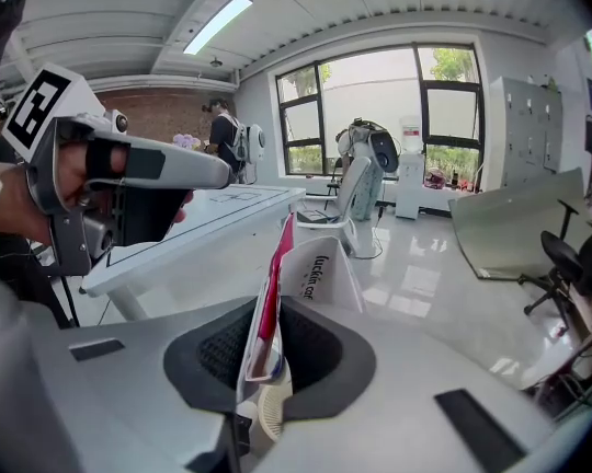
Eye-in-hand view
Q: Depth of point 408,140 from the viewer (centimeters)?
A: 164.5 centimeters
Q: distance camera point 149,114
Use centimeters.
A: 171.4 centimeters
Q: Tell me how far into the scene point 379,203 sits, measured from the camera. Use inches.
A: 98.3 inches
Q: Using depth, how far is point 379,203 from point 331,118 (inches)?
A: 67.1 inches
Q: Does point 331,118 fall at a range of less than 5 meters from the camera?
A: Yes
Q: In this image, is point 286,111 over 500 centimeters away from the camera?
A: No
